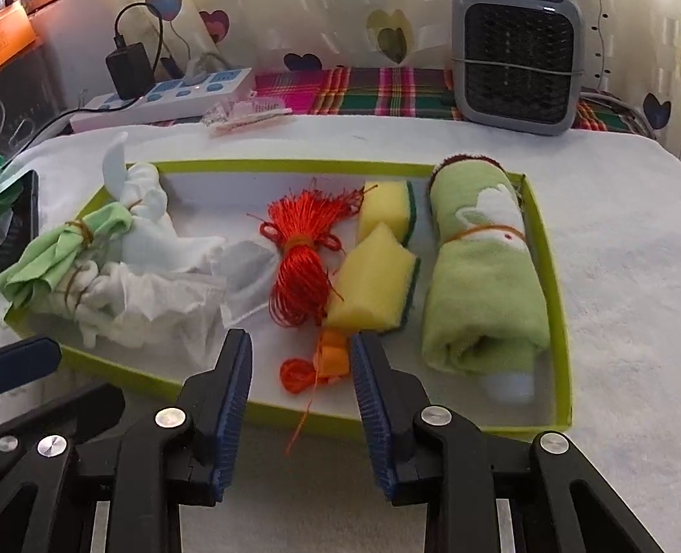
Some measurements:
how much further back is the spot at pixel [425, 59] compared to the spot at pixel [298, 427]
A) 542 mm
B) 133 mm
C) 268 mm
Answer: C
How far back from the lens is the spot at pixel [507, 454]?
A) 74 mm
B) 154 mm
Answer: A
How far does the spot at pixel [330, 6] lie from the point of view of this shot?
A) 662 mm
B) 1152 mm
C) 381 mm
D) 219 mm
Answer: C
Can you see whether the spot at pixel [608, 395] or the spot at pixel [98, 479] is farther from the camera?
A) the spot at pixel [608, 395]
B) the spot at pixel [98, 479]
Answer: A
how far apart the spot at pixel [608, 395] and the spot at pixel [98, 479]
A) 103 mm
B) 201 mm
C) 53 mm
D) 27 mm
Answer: B
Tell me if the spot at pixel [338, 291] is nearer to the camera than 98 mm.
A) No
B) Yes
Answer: A
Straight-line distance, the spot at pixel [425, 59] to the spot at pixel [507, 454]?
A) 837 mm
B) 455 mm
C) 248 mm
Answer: B
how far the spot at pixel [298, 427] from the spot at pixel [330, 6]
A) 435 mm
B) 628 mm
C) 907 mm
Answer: A
